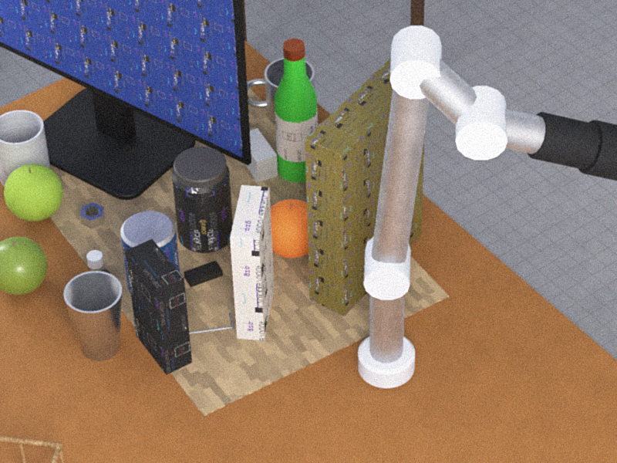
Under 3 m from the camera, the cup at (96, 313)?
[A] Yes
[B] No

[A]

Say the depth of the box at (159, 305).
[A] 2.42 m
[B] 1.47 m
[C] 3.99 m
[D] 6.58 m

[A]

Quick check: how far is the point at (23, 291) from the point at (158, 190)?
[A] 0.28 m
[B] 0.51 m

[A]

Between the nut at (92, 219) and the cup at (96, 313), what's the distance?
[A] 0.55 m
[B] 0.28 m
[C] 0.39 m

[B]

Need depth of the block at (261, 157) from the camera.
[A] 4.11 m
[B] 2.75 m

[B]

